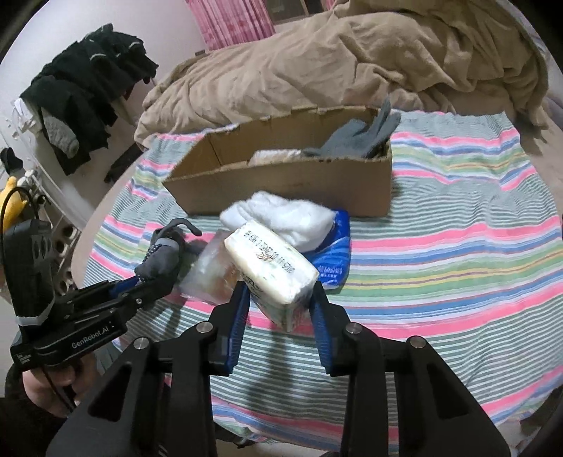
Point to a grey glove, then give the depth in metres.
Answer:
[359,137], 0.206 metres

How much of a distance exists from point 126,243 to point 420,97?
1.997 feet

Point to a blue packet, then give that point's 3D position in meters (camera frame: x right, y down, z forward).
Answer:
(334,257), at (0.045, 0.021, 0.167)

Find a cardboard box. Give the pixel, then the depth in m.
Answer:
[292, 179], 0.183 m

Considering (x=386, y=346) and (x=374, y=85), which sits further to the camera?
(x=374, y=85)

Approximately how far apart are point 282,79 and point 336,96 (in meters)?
0.120

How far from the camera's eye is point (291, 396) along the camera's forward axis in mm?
130

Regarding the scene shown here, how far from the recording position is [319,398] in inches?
4.87

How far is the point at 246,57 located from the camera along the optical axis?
0.504 m

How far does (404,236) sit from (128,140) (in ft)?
6.746

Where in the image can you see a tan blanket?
(352, 60)

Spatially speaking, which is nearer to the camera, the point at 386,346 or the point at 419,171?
the point at 386,346

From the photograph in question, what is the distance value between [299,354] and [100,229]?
433mm

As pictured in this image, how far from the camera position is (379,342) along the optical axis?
0.214 feet

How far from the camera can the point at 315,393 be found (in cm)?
12.7

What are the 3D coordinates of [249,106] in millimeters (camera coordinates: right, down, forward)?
(-62, -272, 418)

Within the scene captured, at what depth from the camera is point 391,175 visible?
15.1 cm

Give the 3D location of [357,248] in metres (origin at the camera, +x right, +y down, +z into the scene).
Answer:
(0.071, 0.015, 0.185)

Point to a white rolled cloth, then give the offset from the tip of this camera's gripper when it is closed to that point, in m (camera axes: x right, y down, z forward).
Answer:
(282, 214), offset (0.002, -0.048, 0.033)

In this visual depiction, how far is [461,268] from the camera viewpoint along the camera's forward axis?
0.433ft

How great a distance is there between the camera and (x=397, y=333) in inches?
5.13

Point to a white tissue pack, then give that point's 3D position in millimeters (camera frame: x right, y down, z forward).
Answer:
(271,264), at (-3, 15, 99)

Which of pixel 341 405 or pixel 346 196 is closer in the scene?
pixel 341 405
